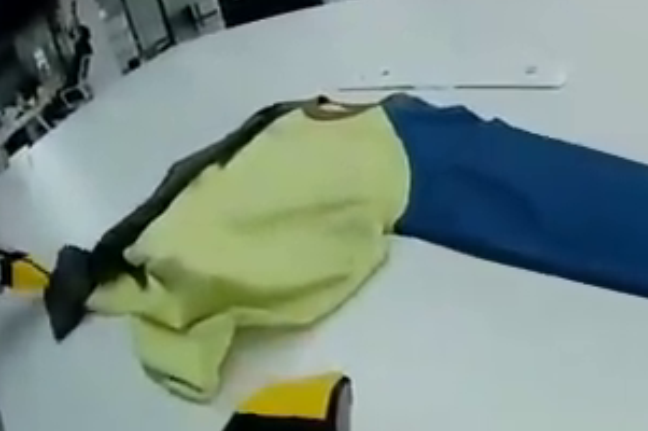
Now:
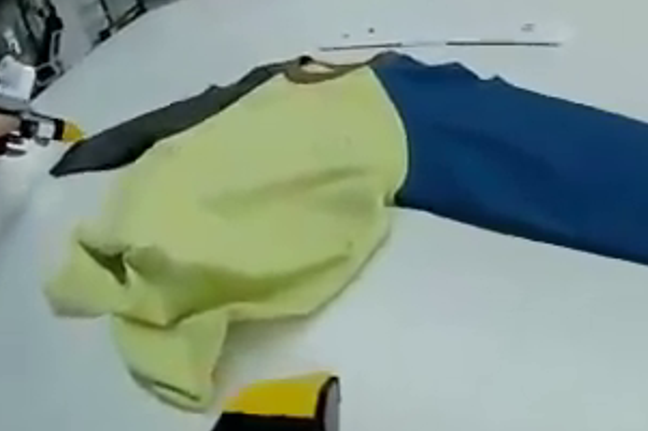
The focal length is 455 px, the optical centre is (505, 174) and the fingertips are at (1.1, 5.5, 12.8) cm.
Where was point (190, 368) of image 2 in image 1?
[199, 364]
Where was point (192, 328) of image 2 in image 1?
[204, 331]
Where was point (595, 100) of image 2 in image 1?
[589, 140]
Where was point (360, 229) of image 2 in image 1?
[361, 252]
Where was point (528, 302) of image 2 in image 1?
[511, 322]
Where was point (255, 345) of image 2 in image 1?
[258, 347]
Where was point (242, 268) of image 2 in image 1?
[252, 281]
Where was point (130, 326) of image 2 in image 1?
[147, 326]
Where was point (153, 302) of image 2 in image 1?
[171, 308]
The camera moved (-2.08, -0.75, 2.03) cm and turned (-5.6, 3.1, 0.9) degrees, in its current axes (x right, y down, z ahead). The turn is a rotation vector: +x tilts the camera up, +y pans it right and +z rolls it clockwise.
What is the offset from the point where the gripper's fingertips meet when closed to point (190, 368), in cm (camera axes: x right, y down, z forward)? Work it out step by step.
Same point in image 1: (199, 364)
Lens distortion: too large to triangulate
Depth by eye: about 18.3 cm
Right of the camera: about -16.7 cm
Down from the camera: about 10.2 cm
From the fingertips = (right, down, depth) - fingertips = (-16.7, 10.2, 18.3) - (1.1, 5.5, 12.8) = (-17.8, 4.7, 5.5) cm
Would closing now pinch that exact spot? no
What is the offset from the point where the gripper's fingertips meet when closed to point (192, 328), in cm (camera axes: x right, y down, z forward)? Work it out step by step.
Same point in image 1: (204, 331)
Lens distortion: too large to triangulate
Depth by eye: about 19.9 cm
Right of the camera: about -17.4 cm
Down from the camera: about 8.5 cm
From the fingertips = (right, down, depth) - fingertips = (-17.4, 8.5, 19.9) - (1.1, 5.5, 12.8) = (-18.5, 3.0, 7.1) cm
Would closing now pinch that exact spot? no
